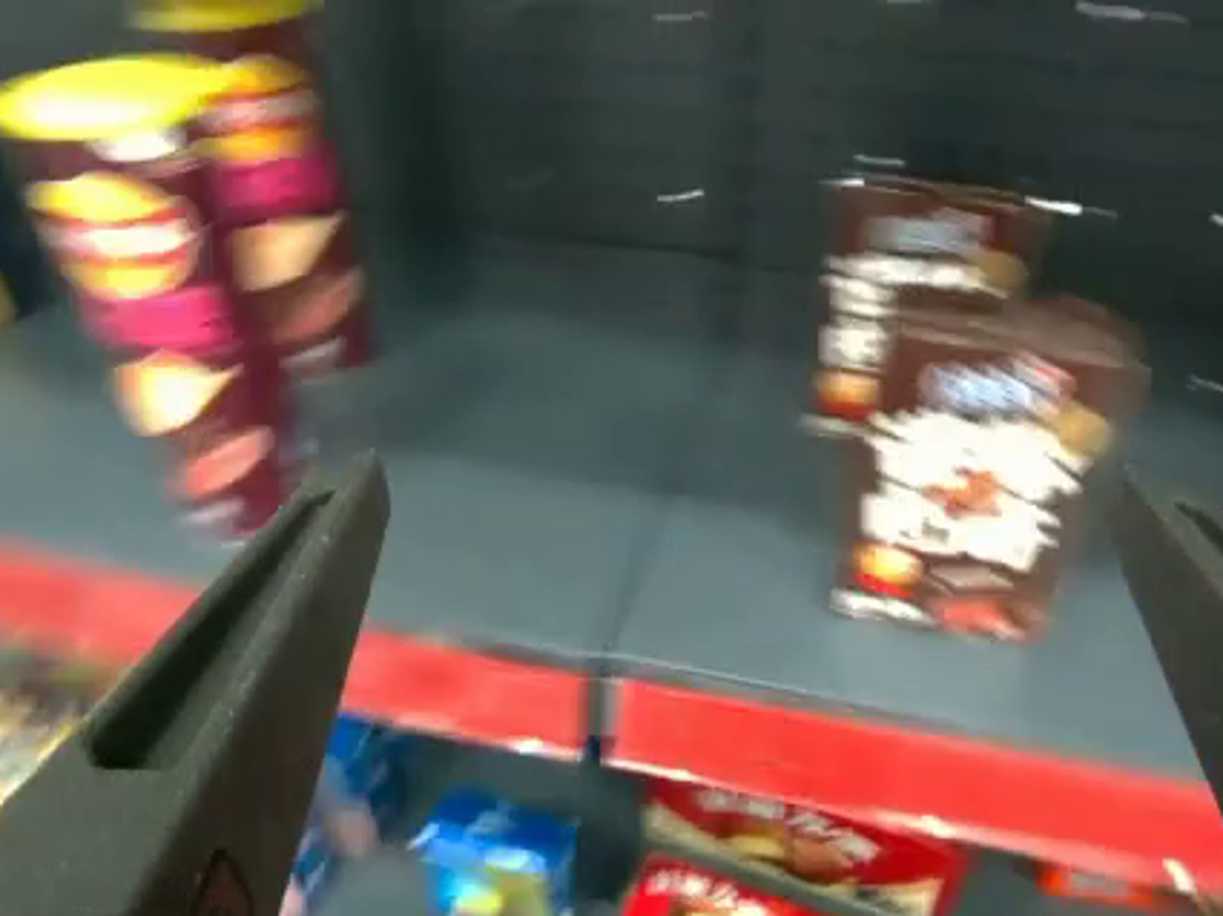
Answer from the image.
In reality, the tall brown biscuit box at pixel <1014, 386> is 88 mm wide.
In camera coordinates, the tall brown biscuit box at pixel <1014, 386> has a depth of 337 mm.
